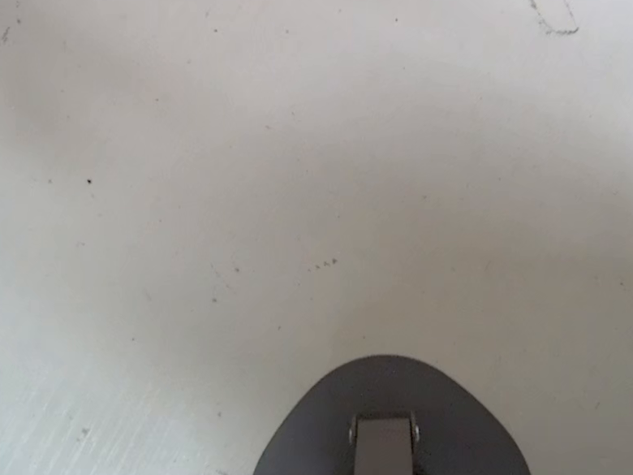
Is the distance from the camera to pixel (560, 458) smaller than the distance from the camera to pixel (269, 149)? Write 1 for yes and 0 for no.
1
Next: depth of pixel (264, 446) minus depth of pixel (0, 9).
roughly -4.7 cm
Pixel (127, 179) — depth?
roughly 19.9 cm
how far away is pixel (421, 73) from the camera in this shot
roughly 19.2 cm
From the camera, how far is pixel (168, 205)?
roughly 19.5 cm
